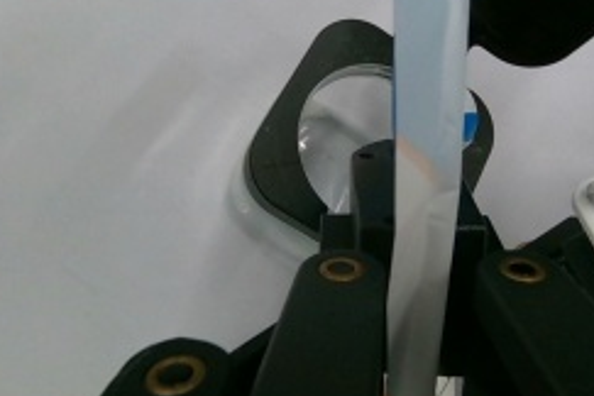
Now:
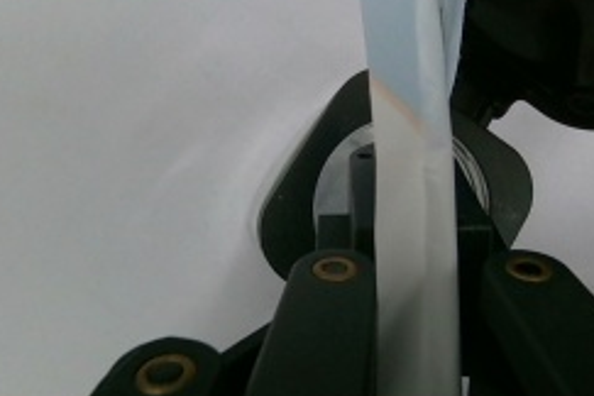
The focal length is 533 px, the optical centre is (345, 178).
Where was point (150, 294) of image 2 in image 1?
[130, 273]
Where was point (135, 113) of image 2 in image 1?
[113, 98]
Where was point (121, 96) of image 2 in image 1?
[98, 82]
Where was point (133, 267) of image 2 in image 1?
[112, 246]
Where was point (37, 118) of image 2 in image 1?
[15, 103]
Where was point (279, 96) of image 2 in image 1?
[251, 82]
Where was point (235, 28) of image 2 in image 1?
[207, 21]
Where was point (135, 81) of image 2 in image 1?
[112, 69]
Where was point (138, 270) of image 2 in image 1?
[117, 249]
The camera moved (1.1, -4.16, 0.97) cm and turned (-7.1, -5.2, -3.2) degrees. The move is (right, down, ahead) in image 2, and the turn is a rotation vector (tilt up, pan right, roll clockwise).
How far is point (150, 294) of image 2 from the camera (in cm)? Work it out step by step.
Same point in image 1: (130, 273)
Lens distortion: small
Without the rotation = (130, 273) rotated by (7.1, 5.2, 3.2) degrees = (184, 194)
Disparity in y = 194 - 294 = -100 px
Pixels from centre = 194 - 178 = 16 px
Depth = (focal length * move down - pixels from centre * move ahead) / disparity = (533 * (-4.16) - 16 * 0.97) / (-100) = (-2217.28 - 15.52) / (-100) = -2232.8 / (-100) = 22.3 cm
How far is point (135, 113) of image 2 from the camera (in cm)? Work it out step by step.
Same point in image 1: (113, 98)
Lens distortion: small
Without the rotation = (113, 98) rotated by (7.1, 5.2, 3.2) degrees = (170, 21)
Disparity in y = 21 - 113 = -92 px
Pixels from centre = 21 - 178 = -157 px
Depth = (focal length * move down - pixels from centre * move ahead) / disparity = (533 * (-4.16) - (-157) * 0.97) / (-92) = (-2217.28 - (-152.29)) / (-92) = -2064.99 / (-92) = 22.4 cm
